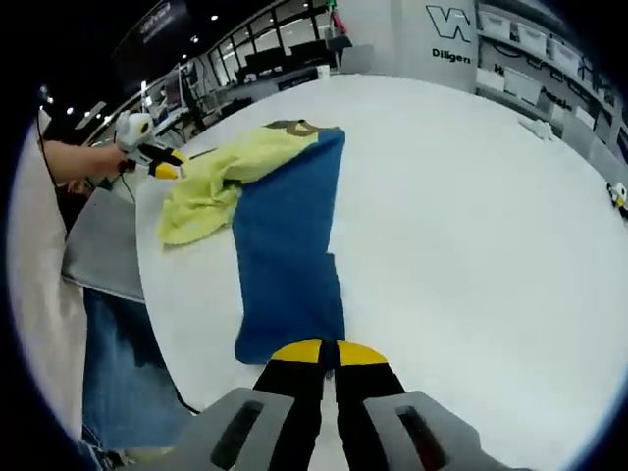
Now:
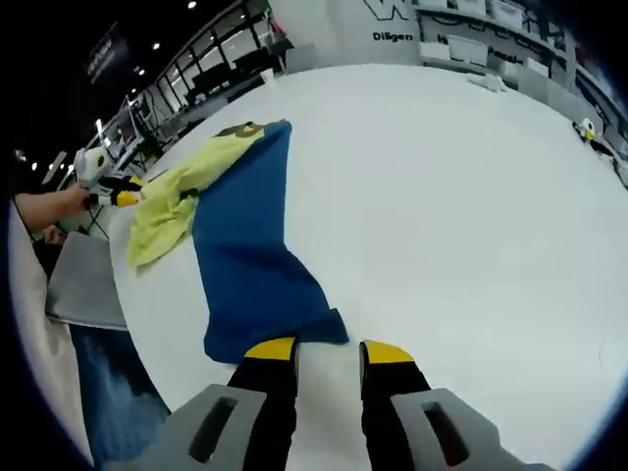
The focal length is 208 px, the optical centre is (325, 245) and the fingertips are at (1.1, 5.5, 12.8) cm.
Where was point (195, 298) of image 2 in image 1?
[228, 296]
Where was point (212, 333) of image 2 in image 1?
[242, 334]
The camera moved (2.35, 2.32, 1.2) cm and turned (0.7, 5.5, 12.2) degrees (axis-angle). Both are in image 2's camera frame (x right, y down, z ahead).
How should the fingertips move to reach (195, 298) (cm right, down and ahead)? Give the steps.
In image 1: (228, 296)
Lens distortion: too large to triangulate
Depth ≈ 17.1 cm
Right of the camera ≈ -12.7 cm
Down from the camera ≈ 5.2 cm
Offset = (right, down, depth) − fingertips = (-12.7, 5.2, 17.1) − (1.1, 5.5, 12.8) = (-13.8, -0.3, 4.3) cm
Between the fingers? no
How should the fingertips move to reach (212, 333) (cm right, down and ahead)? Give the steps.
In image 1: (242, 334)
Lens distortion: too large to triangulate
Depth ≈ 14.6 cm
Right of the camera ≈ -9.5 cm
Down from the camera ≈ 7.4 cm
Offset = (right, down, depth) − fingertips = (-9.5, 7.4, 14.6) − (1.1, 5.5, 12.8) = (-10.6, 1.9, 1.8) cm
Between the fingers? no
